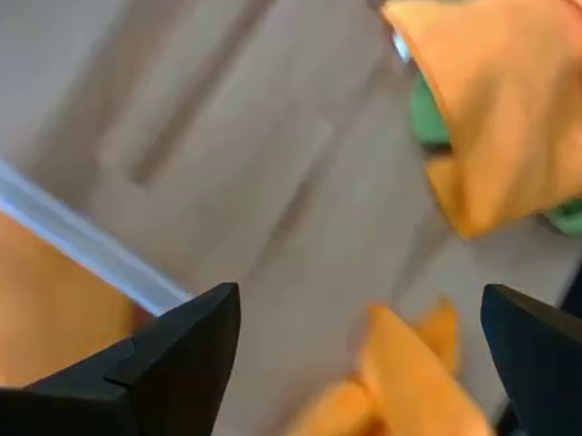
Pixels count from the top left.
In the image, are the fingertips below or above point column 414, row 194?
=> below
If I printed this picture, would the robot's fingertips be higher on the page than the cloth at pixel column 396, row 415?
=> yes
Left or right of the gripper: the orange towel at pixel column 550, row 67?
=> right
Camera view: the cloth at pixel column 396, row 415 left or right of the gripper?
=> right
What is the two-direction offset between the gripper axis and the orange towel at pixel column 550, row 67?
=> 13.5 cm right, 6.3 cm up
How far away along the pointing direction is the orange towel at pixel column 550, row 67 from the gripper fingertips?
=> about 20.0 cm
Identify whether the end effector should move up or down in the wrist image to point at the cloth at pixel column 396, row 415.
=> down
